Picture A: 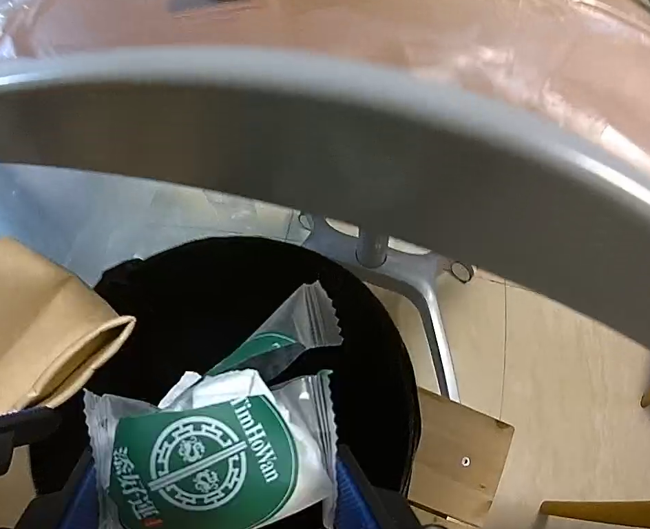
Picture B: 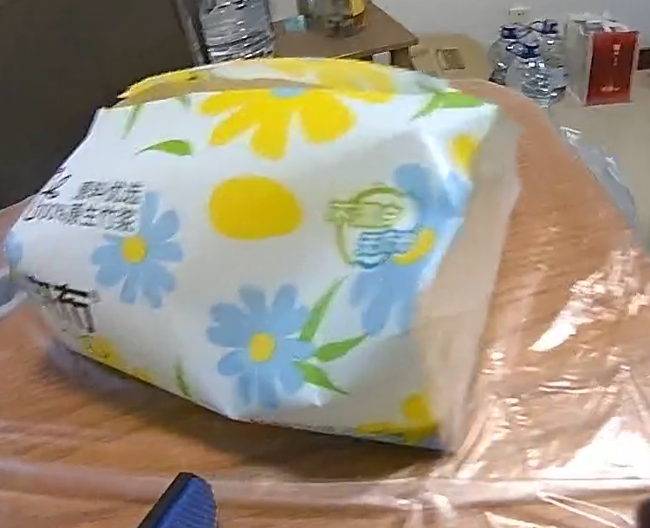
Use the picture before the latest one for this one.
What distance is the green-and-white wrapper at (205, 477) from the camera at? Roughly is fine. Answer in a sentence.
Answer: Along the camera's viewing axis, the green-and-white wrapper at (205, 477) is 9 centimetres out.
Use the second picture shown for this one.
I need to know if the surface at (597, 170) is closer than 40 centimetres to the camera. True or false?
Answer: true
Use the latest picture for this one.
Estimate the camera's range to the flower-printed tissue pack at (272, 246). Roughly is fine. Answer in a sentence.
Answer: Looking through the camera, the flower-printed tissue pack at (272, 246) is about 10 centimetres away.
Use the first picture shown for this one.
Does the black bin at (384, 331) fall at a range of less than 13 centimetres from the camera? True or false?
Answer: false
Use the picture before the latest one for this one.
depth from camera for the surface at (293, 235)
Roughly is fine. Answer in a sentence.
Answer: The z-distance from the camera to the surface at (293, 235) is 108 centimetres.
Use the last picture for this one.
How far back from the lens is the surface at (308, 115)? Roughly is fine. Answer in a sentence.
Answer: The camera depth at the surface at (308, 115) is 10 centimetres.
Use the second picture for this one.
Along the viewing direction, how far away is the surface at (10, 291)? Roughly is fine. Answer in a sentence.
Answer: The surface at (10, 291) sits 19 centimetres from the camera.
